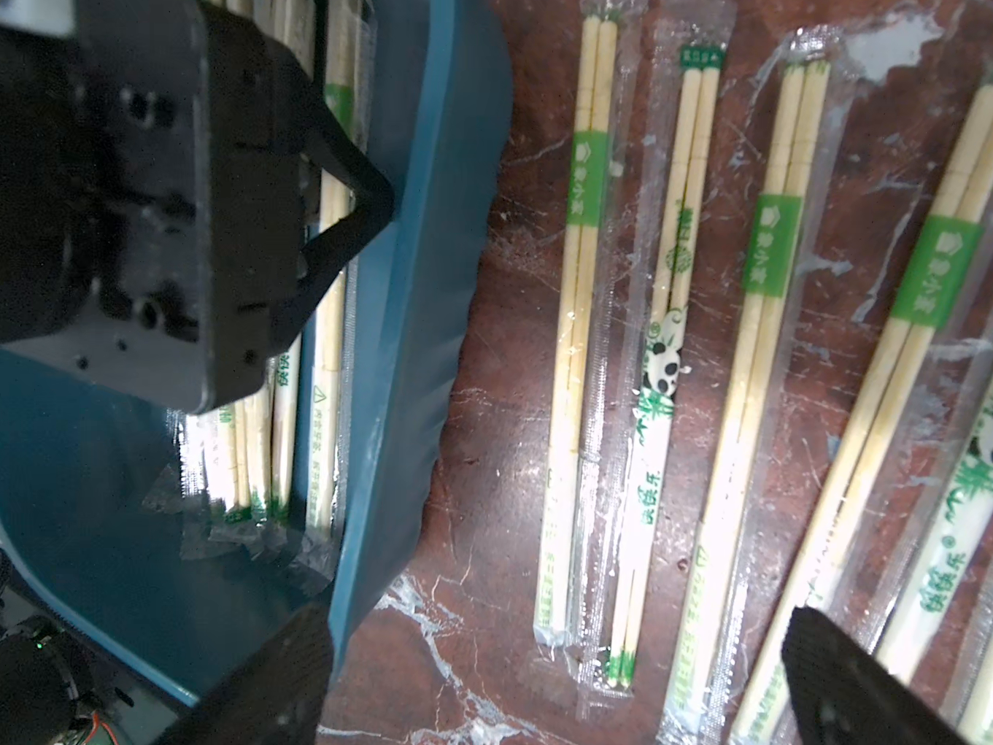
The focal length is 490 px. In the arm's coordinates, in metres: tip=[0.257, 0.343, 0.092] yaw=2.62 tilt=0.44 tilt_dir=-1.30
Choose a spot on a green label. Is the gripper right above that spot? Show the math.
Green label: pixel (937, 268)
Spot straight below the gripper: (630, 469)
Error right in the picture: about 0.080 m
Error up in the picture: about 0.064 m
Picture right, in the arm's axes = (cos(yaw), sin(yaw)) = (cos(2.62), sin(2.62)) = (-0.867, 0.498)
Picture up, in the arm's axes = (-sin(yaw), cos(yaw)) = (-0.498, -0.867)
Move = error right * picture right + error up * picture up = 0.080 * (-0.867, 0.498) + 0.064 * (-0.498, -0.867) = (-0.101, -0.016) m
Goal = tip + move = (0.257, 0.343) + (-0.101, -0.016) = (0.156, 0.327) m
Length of the move = sqrt((-0.101)^2 + (-0.016)^2) = 0.102 m
Lined up (within 0.02 m)? 0.102 >= 0.02, so no
